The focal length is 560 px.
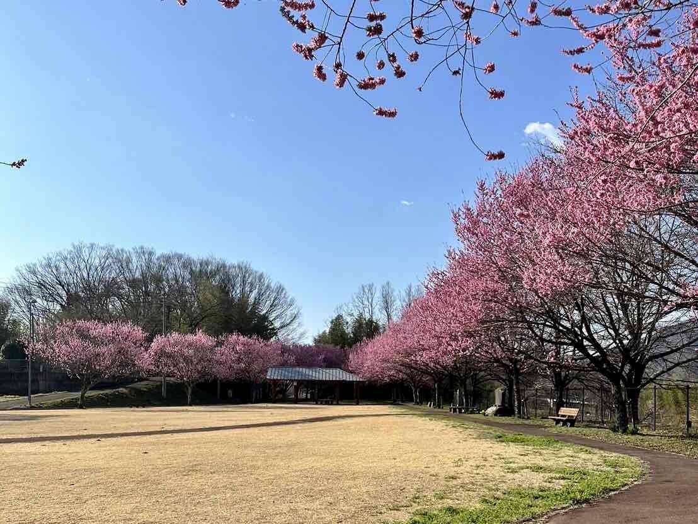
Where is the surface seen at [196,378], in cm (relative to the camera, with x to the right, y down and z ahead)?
(-1343, 1029, 4947)

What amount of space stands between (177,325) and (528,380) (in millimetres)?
48140

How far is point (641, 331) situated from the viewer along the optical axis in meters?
17.1

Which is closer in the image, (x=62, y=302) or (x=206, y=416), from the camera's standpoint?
(x=206, y=416)

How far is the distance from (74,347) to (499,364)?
3248cm

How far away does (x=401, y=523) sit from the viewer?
5859mm

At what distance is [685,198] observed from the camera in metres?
10.4

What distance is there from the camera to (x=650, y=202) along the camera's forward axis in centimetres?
999

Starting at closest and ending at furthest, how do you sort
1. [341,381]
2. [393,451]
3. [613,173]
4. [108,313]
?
[613,173] < [393,451] < [341,381] < [108,313]

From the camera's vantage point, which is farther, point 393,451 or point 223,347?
point 223,347

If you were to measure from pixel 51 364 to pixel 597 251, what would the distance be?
4993 centimetres

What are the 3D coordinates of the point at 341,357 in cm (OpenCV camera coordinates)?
(-101, 1328, 7775)

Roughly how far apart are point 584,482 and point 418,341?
29637 millimetres

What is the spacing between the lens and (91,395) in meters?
45.4

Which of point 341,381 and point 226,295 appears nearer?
point 341,381

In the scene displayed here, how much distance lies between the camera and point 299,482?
27.3 feet

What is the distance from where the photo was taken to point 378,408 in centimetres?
4025

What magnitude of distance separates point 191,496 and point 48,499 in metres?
1.77

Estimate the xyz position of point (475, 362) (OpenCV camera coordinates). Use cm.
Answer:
(728, 575, 3216)

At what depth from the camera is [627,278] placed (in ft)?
54.0

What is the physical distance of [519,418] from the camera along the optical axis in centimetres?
2581

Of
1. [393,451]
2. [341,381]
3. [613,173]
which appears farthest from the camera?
[341,381]

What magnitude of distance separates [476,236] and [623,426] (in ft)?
24.9
